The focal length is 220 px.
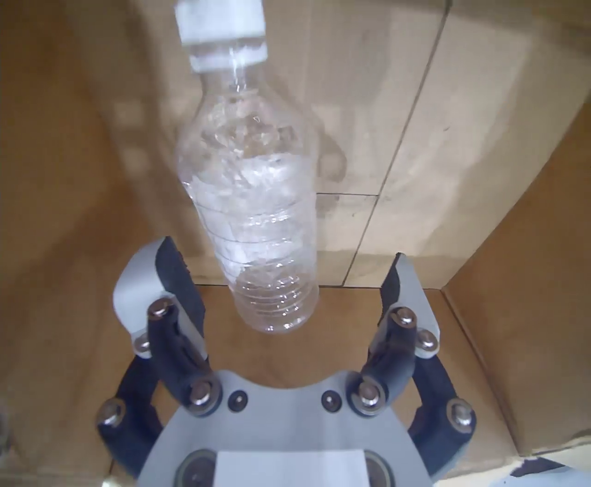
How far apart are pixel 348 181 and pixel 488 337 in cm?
18.4

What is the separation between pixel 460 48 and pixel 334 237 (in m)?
0.136

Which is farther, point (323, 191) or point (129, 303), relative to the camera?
point (323, 191)

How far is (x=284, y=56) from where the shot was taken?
104 mm

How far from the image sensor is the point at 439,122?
0.125 m

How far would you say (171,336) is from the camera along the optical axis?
2.98 inches

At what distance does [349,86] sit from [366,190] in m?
0.067

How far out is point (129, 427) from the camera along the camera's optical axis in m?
0.064

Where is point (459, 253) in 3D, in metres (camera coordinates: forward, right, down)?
(0.203, 0.163, 0.008)

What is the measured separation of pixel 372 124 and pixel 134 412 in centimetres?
17.2

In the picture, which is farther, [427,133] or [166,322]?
[427,133]

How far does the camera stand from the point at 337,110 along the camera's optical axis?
12.2 centimetres

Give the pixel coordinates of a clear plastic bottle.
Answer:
[249, 193]

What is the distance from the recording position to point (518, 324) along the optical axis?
0.154m

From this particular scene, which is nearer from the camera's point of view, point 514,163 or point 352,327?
point 514,163

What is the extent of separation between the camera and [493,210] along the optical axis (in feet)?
0.556

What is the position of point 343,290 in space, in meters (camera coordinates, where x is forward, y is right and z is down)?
(0.231, 0.059, 0.047)

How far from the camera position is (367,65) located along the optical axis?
0.106 metres
